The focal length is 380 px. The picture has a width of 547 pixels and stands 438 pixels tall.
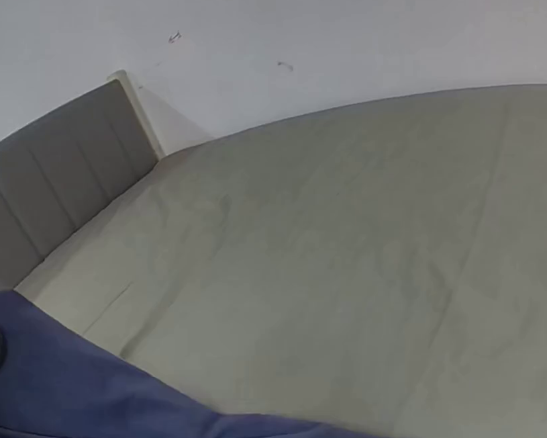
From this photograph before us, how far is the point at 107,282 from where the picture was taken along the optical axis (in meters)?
0.629

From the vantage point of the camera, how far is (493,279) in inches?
12.62

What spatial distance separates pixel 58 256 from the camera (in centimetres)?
91.7

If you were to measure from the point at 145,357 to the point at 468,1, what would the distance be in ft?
3.696

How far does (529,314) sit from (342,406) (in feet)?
0.589

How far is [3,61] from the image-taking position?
151.0 centimetres

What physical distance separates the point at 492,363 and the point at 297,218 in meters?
0.362

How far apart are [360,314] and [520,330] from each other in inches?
5.79

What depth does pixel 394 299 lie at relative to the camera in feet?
1.132

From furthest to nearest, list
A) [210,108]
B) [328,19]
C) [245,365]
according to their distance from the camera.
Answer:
[210,108] → [328,19] → [245,365]

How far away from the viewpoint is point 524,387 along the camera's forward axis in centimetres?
21.5

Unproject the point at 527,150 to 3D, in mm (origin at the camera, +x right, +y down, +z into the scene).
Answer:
(403, -133, 534)

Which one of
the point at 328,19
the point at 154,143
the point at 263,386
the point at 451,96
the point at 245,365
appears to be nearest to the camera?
the point at 263,386

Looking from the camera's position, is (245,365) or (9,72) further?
(9,72)

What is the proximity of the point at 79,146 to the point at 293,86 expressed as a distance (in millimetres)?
700

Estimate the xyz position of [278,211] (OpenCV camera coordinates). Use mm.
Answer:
(7, -11, 606)

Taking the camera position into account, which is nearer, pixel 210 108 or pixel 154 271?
pixel 154 271

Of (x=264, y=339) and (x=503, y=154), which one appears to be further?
(x=503, y=154)

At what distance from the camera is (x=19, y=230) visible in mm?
920

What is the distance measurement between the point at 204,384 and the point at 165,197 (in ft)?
2.191

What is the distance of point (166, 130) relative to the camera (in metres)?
1.453

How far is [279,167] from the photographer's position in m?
0.800

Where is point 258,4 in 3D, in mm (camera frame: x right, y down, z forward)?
(-53, -674, 1097)
